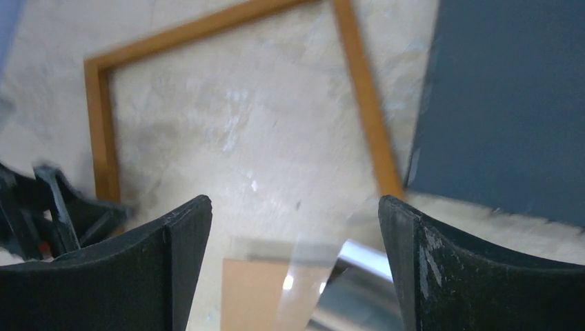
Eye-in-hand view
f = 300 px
The spot at (x=170, y=35) lies at roughly 35.7 centimeters from the camera.
Relative to the camera, the spot at (x=144, y=123) is deeper than the spot at (x=436, y=238) by 27.7 centimeters.
Between the spot at (x=164, y=46) and the spot at (x=10, y=99), the one more in the foreground is the spot at (x=164, y=46).
The direct distance between the spot at (x=83, y=158) and the spot at (x=436, y=238) works out to 43.3 centimeters.
